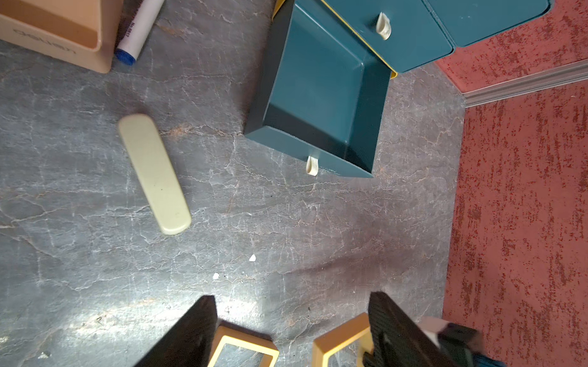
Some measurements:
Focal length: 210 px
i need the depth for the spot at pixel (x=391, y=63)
30.3cm.
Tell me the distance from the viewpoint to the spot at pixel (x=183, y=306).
23.7cm.
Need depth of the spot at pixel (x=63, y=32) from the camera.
17.6cm.
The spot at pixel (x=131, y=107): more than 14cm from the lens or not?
Yes.
